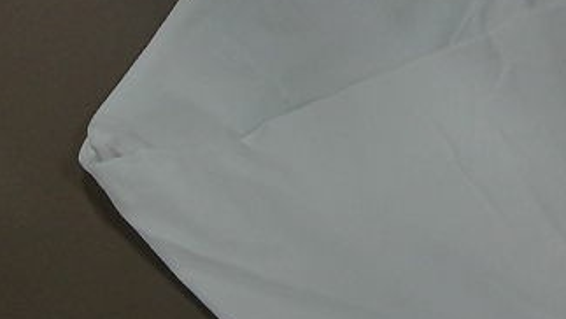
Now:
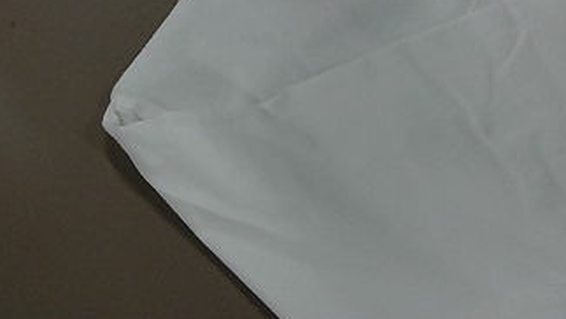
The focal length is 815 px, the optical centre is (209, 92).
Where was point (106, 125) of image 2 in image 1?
[82, 160]
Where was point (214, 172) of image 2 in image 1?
[193, 209]
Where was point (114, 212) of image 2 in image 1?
[91, 250]
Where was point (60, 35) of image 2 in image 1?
[37, 67]
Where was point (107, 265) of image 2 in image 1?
[83, 305]
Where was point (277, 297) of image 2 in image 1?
out of view
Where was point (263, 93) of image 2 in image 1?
[243, 127]
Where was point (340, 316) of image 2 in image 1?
out of view
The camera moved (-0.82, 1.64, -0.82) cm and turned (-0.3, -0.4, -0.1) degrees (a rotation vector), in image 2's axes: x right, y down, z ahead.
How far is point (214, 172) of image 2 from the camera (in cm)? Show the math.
Same point in image 1: (193, 209)
Lens distortion: small
Corrected for the turn = (193, 209) rotated by (0.3, 0.4, 0.1) degrees = (199, 205)
Parallax in y = 205 − 172 = 33 px
Pixels from centre = 205 − 92 = 113 px
Depth = (focal length × move down − pixels from centre × move ahead) / parallax = (815 × 1.64 − 113 × (-0.82)) / 33 = (1336.6 − (-92.66)) / 33 = 1429.26 / 33 = 43.3 cm
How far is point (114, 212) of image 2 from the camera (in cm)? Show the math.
Same point in image 1: (91, 250)
Lens distortion: small
Corrected for the turn = (91, 250) rotated by (0.3, 0.4, 0.1) degrees = (97, 245)
Parallax in y = 245 − 212 = 33 px
Pixels from centre = 245 − 92 = 153 px
Depth = (focal length × move down − pixels from centre × move ahead) / parallax = (815 × 1.64 − 153 × (-0.82)) / 33 = (1336.6 − (-125.46)) / 33 = 1462.06 / 33 = 44.3 cm
